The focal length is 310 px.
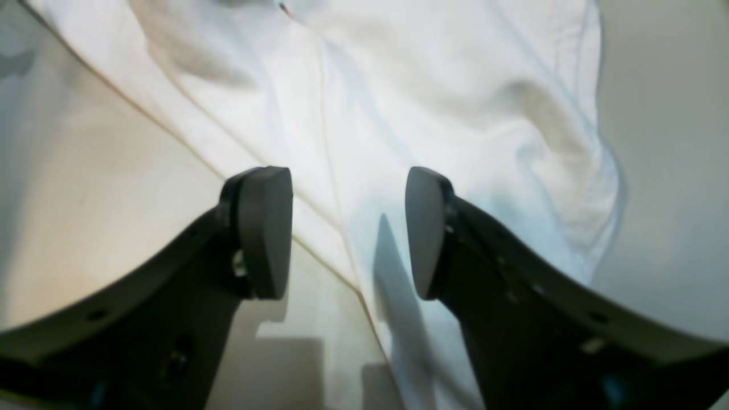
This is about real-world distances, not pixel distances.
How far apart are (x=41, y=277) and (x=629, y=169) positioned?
34.2 cm

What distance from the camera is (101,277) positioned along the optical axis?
6.57 inches

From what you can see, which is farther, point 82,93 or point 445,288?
point 82,93

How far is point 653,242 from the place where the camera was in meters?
0.183

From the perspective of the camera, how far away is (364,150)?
0.593ft

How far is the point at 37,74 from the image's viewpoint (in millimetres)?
182

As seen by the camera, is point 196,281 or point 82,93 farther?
point 82,93

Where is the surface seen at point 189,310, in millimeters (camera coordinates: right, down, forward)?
(-39, 23, 69)

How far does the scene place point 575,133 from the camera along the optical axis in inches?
7.25

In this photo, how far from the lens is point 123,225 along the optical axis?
0.172 metres

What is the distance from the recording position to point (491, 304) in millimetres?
69

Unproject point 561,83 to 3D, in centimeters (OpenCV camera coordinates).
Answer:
(12.1, -7.5, 19.1)

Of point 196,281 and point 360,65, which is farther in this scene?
point 360,65

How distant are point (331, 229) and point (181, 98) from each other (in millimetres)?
119

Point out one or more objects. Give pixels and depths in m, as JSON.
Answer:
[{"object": "desk", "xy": [97, 188], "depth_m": 0.174}, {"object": "t-shirt", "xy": [433, 103], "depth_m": 0.189}]

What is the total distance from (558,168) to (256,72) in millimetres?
190

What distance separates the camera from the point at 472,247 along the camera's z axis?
2.91 inches

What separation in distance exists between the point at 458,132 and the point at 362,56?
0.076 meters
